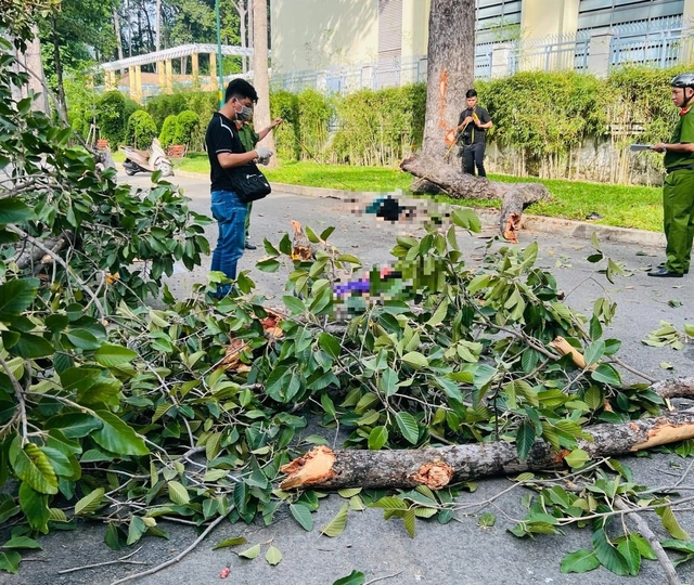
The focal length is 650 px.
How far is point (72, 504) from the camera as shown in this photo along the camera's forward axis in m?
2.61

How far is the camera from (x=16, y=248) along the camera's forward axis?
438cm

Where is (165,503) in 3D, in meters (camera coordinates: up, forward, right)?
(-0.83, 2.56, -0.72)

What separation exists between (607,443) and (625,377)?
3.67ft

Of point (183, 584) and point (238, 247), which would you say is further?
point (238, 247)

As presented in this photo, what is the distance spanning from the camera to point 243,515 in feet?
8.10

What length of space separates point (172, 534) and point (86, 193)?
7.46 ft

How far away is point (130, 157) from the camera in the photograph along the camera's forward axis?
17.8 meters

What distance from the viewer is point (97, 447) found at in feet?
7.24

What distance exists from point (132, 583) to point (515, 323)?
2.25 meters

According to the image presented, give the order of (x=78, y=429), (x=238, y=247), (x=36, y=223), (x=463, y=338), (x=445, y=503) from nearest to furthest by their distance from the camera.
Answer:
(x=78, y=429)
(x=445, y=503)
(x=463, y=338)
(x=36, y=223)
(x=238, y=247)

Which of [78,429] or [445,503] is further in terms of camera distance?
[445,503]

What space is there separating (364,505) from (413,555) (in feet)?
1.11

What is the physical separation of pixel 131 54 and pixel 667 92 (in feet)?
261

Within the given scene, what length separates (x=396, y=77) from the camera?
1898 centimetres

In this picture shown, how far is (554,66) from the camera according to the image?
15.1 meters

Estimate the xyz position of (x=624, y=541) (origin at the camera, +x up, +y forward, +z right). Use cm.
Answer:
(-85, 222, 95)

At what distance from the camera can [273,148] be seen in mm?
17516

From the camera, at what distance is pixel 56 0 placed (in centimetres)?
847

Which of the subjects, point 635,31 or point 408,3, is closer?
point 635,31

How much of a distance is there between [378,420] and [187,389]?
875 millimetres

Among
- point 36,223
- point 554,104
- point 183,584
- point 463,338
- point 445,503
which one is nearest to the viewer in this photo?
point 183,584

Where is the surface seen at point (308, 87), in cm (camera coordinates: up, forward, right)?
(660, 2091, -124)
